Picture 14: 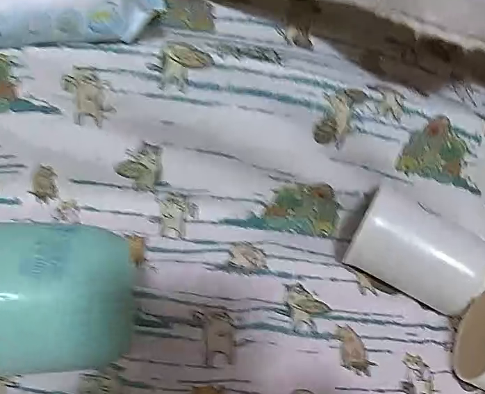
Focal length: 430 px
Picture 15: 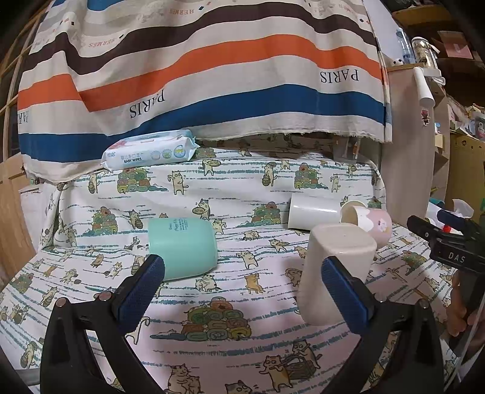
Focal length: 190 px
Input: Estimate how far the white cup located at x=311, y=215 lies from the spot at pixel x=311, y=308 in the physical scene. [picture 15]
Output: roughly 23.3 centimeters
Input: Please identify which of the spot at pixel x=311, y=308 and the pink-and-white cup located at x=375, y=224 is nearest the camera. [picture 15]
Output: The spot at pixel x=311, y=308 is closer to the camera.
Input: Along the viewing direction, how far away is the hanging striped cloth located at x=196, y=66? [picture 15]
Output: Close to 34.1 centimeters.
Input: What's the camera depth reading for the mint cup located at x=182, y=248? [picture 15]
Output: 22.0 centimeters from the camera.
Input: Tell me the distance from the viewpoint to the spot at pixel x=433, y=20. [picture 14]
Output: Depth: 27.1 centimeters.
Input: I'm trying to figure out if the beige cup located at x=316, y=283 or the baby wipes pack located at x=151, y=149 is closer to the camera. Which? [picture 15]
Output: The beige cup sits closer.
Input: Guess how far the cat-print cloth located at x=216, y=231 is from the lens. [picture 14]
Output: Roughly 38.0 centimeters from the viewpoint.
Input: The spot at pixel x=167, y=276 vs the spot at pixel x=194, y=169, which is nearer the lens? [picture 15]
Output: It's the spot at pixel x=167, y=276.
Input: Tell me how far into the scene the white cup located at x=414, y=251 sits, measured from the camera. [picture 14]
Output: I'd say 32.3 centimeters.
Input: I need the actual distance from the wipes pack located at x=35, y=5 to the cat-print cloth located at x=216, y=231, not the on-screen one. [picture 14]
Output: Just about 24.7 centimeters.
